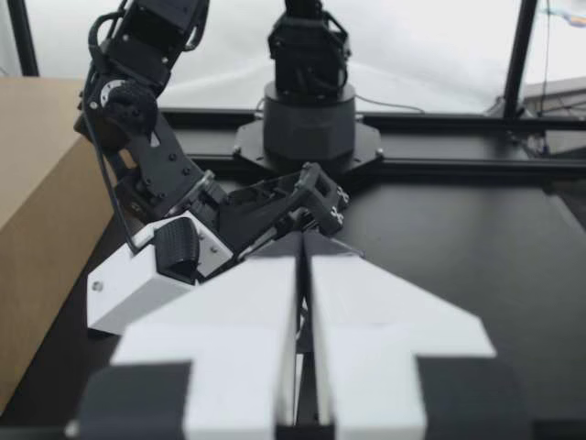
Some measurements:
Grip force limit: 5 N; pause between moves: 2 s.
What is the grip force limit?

The grip force limit is 5 N.

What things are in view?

Black robot arm, white gripper parts, cardboard-coloured box, black table, metal frame

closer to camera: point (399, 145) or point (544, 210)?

point (544, 210)

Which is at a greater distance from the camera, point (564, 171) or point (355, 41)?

point (355, 41)

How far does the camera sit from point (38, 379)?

approximately 459 mm

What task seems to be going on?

No clear task; arm over a mostly empty table

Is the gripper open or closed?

The gripper at the bottom of the view looks nearly or fully closed.

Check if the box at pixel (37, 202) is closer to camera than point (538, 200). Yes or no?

yes

